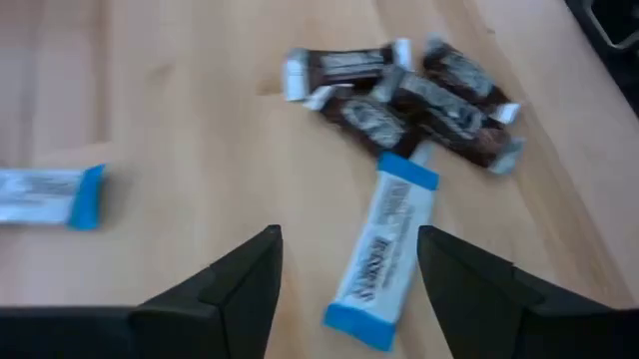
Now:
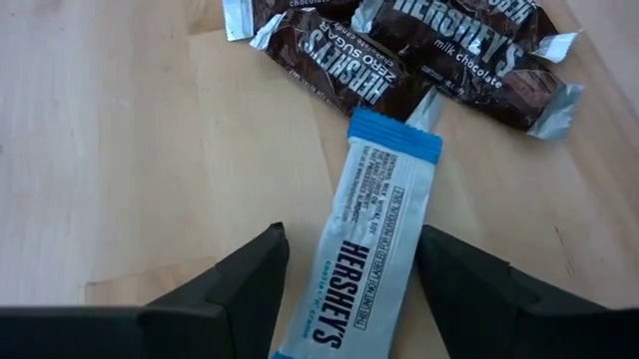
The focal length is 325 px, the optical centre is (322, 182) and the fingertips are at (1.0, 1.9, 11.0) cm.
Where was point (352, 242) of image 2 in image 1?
[381, 237]
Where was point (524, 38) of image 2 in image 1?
[487, 106]
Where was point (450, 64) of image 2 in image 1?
[439, 122]
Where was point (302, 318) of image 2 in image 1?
[348, 283]
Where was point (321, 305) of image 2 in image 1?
[359, 276]
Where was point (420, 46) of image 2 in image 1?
[420, 111]
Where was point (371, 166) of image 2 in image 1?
[394, 190]
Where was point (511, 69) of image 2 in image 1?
[478, 127]
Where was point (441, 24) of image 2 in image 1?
[434, 98]
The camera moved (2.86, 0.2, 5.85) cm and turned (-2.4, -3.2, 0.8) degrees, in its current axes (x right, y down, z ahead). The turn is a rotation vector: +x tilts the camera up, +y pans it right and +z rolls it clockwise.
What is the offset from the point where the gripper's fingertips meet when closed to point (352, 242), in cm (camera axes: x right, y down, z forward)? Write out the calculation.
In image 1: (381, 237)
Lens distortion: small
Corrected for the turn = (381, 237) rotated by (2.4, 3.2, -0.8) degrees = (400, 223)
Shift in x = 400 - 352 = 48 px
Pixels from centre = 400 - 322 = 78 px
Depth = (focal length · move right - pixels from centre · move ahead) / shift = (325 · 2.86 - 78 · 5.85) / 48 = (929.5 - 456.3) / 48 = 473.2 / 48 = 9.9 cm
Right of the camera = (x - centre x) · depth / focal length = (352 - 322) · 9.9 / 325 = 0.9 cm
Down from the camera = (y - centre y) · depth / focal length = (242 - 182) · 9.9 / 325 = 1.8 cm
From the fingertips = (right, down, depth) - fingertips = (0.9, 1.8, 9.9) - (1.0, 1.9, 11.0) = (-0.1, -0.1, -1.1) cm
If I closed now, would that point be between the fingertips? yes
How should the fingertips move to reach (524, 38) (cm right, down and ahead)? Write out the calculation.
In image 1: (487, 106)
Lens distortion: small
Corrected for the turn = (487, 106) rotated by (2.4, 3.2, -0.8) degrees = (511, 86)
Shift in y = 86 - 38 = 48 px
Pixels from centre = 86 - 182 = -96 px
Depth = (focal length · move down - pixels from centre · move ahead) / shift = (325 · 0.2 - (-96) · 5.85) / 48 = (65 - (-561.6)) / 48 = 626.6 / 48 = 13.1 cm
Right of the camera ≈ 8.3 cm
Down from the camera ≈ -5.9 cm
From the fingertips = (right, down, depth) - fingertips = (8.3, -5.9, 13.1) - (1.0, 1.9, 11.0) = (7.3, -7.8, 2.1) cm
If I closed now, would that point be between the fingertips? no
